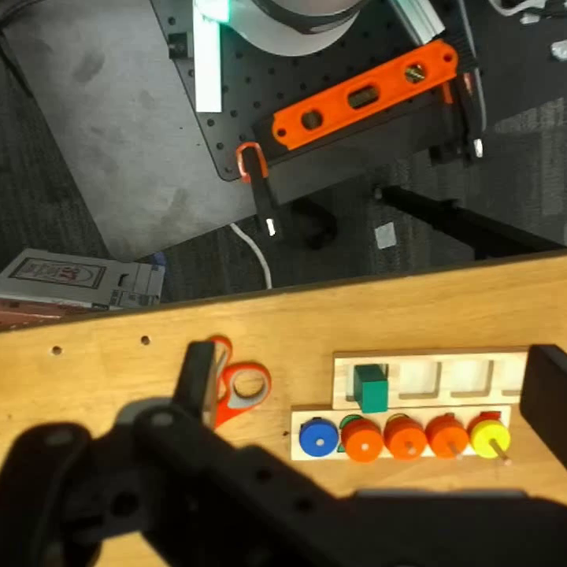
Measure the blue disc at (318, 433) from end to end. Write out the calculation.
Physical size ~ 3.9 cm
Edges: (318, 418), (318, 457)
Size in the image = 457 - 418 = 39 px
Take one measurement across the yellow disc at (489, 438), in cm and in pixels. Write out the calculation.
Physical size ~ 3.6 cm
Edges: (474, 450), (505, 426)
Size in the image = sqrt((505 - 474)**2 + (450 - 426)**2) = 39 px
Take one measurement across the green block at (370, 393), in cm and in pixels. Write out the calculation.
Physical size ~ 4.4 cm
Edges: (370, 365), (370, 413)
Size in the image = 413 - 365 = 48 px
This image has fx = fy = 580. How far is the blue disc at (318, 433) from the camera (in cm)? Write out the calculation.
Distance from the camera = focal length * physical size / size in the image = 580 * 3.9 / 39 = 58.0 cm
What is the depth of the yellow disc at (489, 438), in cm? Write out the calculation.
Distance from the camera = focal length * physical size / size in the image = 580 * 3.6 / 39 = 53.5 cm
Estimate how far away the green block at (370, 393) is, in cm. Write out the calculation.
Distance from the camera = focal length * physical size / size in the image = 580 * 4.4 / 48 = 53.2 cm
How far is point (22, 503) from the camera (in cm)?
9.0
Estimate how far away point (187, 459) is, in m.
0.099
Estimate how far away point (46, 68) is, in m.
0.587
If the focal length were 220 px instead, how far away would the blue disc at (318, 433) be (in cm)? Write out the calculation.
Distance from the camera = focal length * physical size / size in the image = 220 * 3.9 / 39 = 22.0 cm
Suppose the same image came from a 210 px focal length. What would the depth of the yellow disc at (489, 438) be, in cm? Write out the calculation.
Distance from the camera = focal length * physical size / size in the image = 210 * 3.6 / 39 = 19.4 cm
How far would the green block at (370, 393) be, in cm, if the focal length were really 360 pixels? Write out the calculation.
Distance from the camera = focal length * physical size / size in the image = 360 * 4.4 / 48 = 33.0 cm
